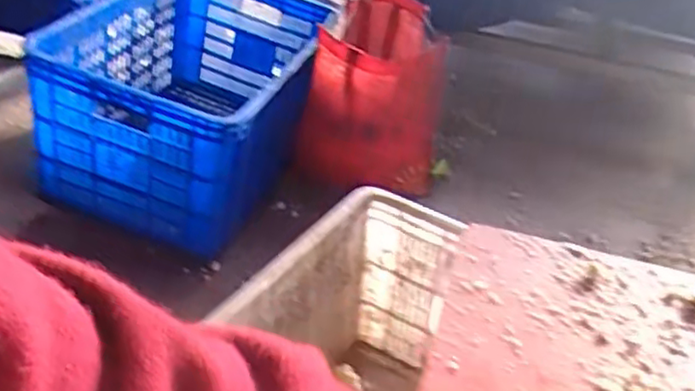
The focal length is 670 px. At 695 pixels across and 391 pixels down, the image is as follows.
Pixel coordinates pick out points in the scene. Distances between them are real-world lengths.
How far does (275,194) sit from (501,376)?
0.812 meters

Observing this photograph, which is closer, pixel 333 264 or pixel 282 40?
pixel 333 264

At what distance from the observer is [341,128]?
118.8cm

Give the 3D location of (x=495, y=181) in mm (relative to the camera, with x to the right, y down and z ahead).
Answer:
(309, -29, 1387)

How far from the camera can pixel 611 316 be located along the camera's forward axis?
55.4cm

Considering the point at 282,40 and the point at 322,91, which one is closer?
the point at 322,91

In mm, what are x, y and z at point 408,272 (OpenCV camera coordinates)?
(79, 100, 865)

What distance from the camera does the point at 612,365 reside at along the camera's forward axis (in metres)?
0.509

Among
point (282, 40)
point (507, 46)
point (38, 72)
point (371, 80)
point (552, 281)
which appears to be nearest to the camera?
point (552, 281)

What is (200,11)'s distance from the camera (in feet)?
4.794

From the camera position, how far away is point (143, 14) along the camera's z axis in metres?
1.417

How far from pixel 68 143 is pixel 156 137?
0.170m

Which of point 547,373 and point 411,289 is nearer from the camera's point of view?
point 547,373

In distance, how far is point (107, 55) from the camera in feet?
3.979

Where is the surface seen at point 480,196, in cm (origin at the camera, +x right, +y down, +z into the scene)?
(27.5, 0.3, 136.9)

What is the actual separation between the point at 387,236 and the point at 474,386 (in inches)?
15.10

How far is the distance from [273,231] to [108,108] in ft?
1.261

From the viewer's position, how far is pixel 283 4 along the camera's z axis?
135.0 centimetres

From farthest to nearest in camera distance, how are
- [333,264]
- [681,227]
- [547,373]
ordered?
[681,227]
[333,264]
[547,373]

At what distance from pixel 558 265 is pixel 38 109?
816mm

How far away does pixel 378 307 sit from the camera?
0.917 metres

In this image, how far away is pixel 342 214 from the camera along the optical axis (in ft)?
2.655

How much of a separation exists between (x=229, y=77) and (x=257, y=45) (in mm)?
101
